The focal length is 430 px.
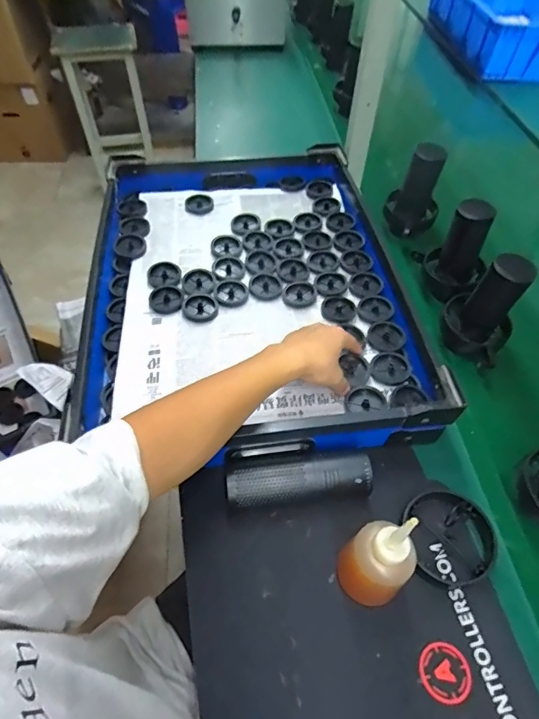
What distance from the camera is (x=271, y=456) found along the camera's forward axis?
1.660 ft

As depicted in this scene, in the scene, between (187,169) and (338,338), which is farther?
(187,169)

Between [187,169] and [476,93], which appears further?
[476,93]

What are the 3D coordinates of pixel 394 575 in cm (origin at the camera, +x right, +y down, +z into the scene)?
(11.3, 19.6, 39.4)

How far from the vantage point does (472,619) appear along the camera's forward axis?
44.7cm

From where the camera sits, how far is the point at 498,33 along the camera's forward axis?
1.309 metres

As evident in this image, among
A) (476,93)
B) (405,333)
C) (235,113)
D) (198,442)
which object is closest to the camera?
(198,442)

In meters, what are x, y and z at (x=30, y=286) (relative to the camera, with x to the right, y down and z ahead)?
(-1.103, -0.337, 2.001)

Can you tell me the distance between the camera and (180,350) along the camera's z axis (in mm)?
622

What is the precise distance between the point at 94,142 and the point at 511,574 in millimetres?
2753

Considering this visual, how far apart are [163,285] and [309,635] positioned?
52.5 centimetres

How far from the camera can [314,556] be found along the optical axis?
0.480m

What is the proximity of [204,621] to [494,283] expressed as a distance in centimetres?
54.0

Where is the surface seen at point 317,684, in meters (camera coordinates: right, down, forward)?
(0.046, 0.311, 0.414)

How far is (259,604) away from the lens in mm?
454

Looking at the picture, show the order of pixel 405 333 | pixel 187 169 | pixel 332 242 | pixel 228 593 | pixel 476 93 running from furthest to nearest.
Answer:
pixel 476 93
pixel 187 169
pixel 332 242
pixel 405 333
pixel 228 593

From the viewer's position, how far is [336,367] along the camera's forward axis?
50.8 cm

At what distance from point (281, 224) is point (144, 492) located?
58.5 cm

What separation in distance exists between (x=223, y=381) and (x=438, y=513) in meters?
0.297

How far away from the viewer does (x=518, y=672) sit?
1.391 ft

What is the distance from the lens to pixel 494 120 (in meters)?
1.357

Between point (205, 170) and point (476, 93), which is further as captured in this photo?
point (476, 93)

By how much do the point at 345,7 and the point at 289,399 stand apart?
1364 mm
